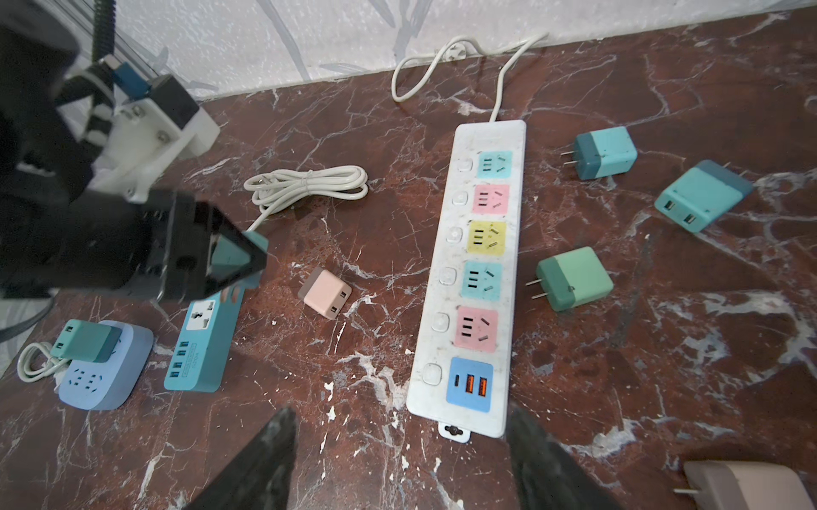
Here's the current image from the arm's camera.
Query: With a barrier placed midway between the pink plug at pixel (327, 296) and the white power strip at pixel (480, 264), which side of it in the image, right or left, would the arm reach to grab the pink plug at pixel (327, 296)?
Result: left
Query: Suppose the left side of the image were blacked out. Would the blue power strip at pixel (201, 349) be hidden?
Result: yes
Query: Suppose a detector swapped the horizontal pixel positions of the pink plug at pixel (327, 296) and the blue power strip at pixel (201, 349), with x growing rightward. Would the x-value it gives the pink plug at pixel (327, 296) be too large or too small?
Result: too small
